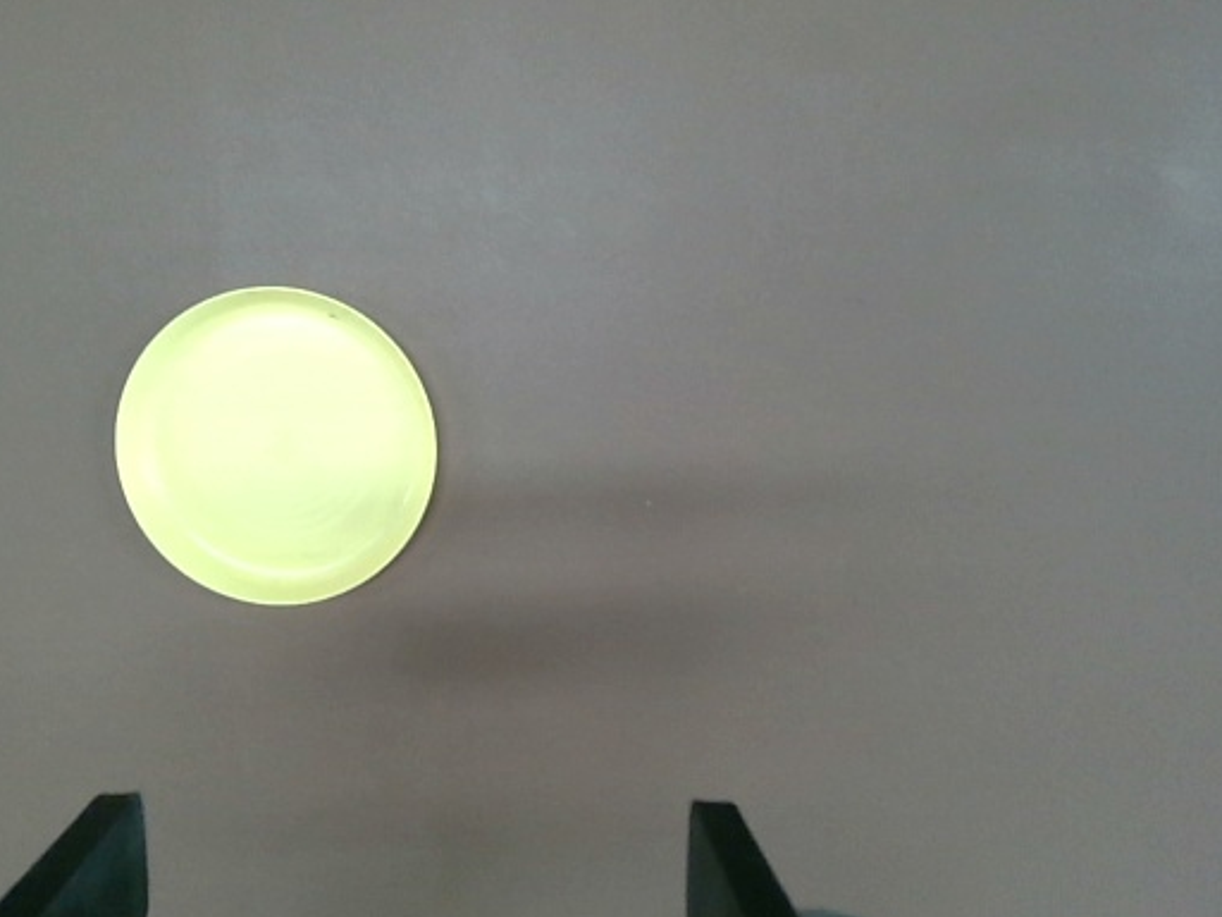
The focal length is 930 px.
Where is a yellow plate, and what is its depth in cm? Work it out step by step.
Position in the image: (275, 431)
Opposite edges: (115, 445), (435, 445)
Apparent size = 435 − 115 = 320 px
Real size ≈ 18.7 cm
Depth = focal length × real size ÷ apparent size = 930 × 18.7 ÷ 320 = 54.3 cm
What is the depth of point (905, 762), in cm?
57.9
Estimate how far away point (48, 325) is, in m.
0.541
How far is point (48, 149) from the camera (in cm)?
52.6
